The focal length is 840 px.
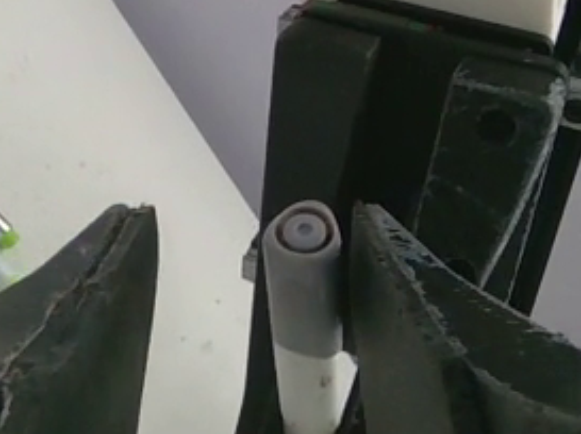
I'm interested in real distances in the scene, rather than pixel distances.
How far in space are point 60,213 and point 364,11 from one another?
309 mm

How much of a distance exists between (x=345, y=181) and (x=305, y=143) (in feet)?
0.039

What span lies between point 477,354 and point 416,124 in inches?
4.11

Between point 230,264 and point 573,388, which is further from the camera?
point 230,264

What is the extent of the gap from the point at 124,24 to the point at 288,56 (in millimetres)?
537

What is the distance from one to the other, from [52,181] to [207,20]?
30.1 cm

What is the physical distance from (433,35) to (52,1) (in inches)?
18.36

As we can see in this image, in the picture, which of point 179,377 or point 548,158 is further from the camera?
point 179,377

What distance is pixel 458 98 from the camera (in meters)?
0.166

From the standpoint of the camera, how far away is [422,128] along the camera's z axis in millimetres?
183

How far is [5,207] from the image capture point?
0.411 m

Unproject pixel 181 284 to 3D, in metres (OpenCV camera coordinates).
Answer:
(-0.069, 0.041, 0.530)

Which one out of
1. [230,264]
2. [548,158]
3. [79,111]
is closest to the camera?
[548,158]

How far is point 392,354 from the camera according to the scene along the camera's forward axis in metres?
0.098

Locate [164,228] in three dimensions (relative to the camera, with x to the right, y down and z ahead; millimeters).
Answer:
(-83, 7, 550)

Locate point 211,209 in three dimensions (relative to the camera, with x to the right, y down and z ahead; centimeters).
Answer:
(-6.0, -0.6, 63.3)

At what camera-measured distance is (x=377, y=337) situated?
0.109 meters

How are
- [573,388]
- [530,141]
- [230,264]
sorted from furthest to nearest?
[230,264]
[530,141]
[573,388]

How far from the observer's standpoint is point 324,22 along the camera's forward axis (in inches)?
7.15

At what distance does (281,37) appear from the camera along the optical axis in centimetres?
17.8

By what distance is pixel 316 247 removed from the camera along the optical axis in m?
0.131

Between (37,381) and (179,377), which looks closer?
(37,381)

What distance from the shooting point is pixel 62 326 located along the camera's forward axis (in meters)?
0.090
